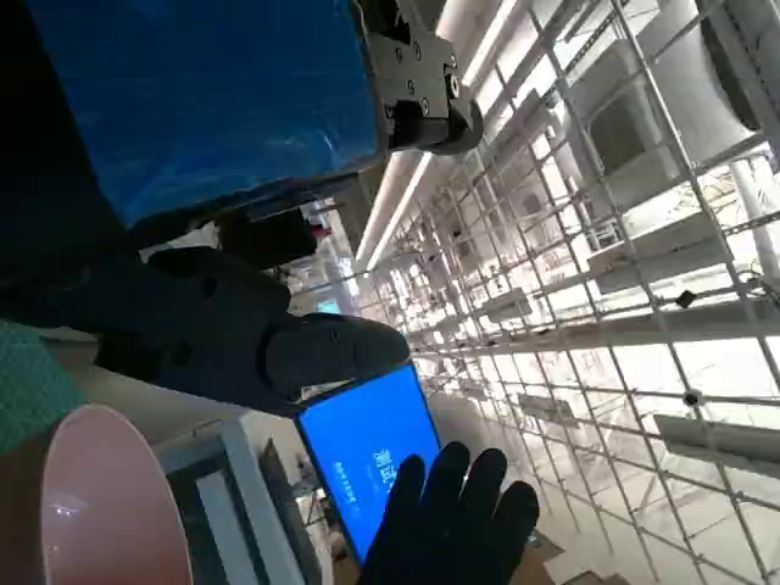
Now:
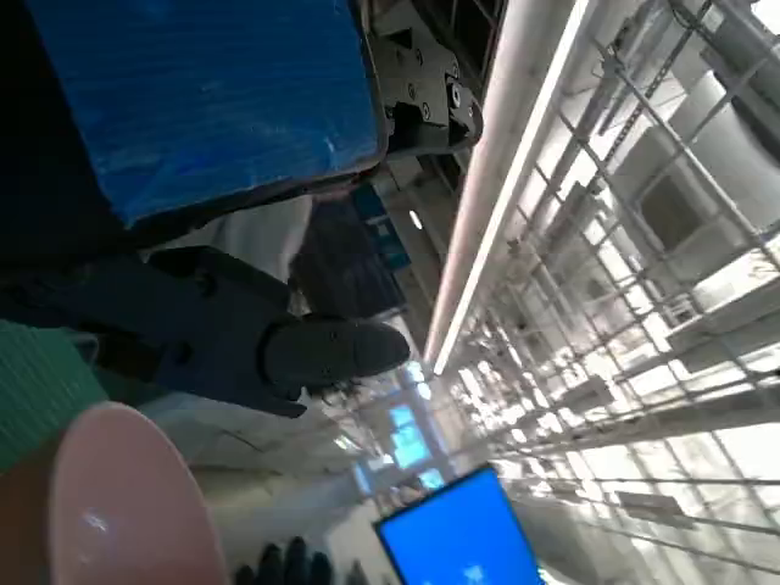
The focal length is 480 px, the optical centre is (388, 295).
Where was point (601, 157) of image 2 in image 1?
[562, 66]
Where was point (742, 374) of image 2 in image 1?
[647, 299]
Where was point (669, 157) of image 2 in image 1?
[628, 77]
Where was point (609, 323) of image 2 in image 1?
[539, 240]
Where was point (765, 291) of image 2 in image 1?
[685, 225]
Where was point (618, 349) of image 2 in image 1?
[542, 265]
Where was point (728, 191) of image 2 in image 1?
[674, 121]
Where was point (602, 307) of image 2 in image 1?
[535, 223]
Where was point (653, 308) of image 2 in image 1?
[581, 230]
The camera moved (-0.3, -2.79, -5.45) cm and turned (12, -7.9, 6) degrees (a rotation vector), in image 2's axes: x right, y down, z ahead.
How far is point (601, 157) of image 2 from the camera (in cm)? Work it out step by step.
Match in image 1: (562, 66)
Lens distortion: small
With the camera's turn undone = (562, 66) rotated by (-12, 7.9, -6) degrees = (604, 151)
Shift in y = 151 - 157 = -6 px, too small to triangulate
Depth ~ 337.2 cm
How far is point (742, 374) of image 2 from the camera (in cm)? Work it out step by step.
Match in image 1: (647, 299)
Lens distortion: small
With the camera's turn undone = (647, 299) rotated by (-12, 7.9, -6) degrees = (751, 372)
Shift in x = 751 - 742 = 9 px, too small to triangulate
Depth ~ 285.5 cm
